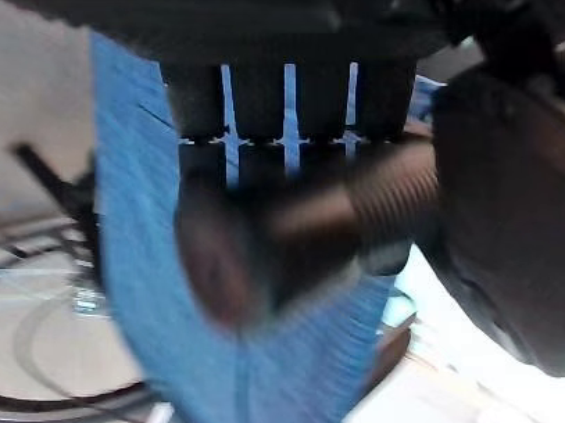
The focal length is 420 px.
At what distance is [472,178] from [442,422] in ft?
5.022

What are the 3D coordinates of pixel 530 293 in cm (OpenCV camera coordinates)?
(4.5, 1.5, 7.4)

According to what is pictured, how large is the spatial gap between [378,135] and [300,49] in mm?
55

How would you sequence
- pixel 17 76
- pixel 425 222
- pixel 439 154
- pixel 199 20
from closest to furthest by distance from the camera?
1. pixel 199 20
2. pixel 439 154
3. pixel 425 222
4. pixel 17 76

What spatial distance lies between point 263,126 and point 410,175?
48mm

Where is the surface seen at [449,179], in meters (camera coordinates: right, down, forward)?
(0.033, -0.006, 0.082)

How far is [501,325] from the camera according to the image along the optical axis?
90 millimetres

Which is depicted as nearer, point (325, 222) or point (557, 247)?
point (557, 247)

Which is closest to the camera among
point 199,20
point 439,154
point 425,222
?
point 199,20

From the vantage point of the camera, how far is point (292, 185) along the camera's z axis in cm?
12.1

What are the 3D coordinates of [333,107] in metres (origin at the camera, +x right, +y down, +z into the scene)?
(0.014, -0.029, 0.115)

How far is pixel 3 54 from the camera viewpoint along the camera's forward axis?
0.679 m

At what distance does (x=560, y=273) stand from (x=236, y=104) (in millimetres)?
95

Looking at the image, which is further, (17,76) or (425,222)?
(17,76)

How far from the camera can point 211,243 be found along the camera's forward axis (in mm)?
127

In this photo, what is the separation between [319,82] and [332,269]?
5.1 centimetres

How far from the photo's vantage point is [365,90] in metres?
0.110

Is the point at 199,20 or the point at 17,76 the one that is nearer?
the point at 199,20

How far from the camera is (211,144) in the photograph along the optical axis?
135mm

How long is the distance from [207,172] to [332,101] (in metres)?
0.046

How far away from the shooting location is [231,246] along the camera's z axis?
0.120 meters

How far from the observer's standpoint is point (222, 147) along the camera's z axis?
136 mm

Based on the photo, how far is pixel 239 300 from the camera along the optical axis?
12.3 centimetres
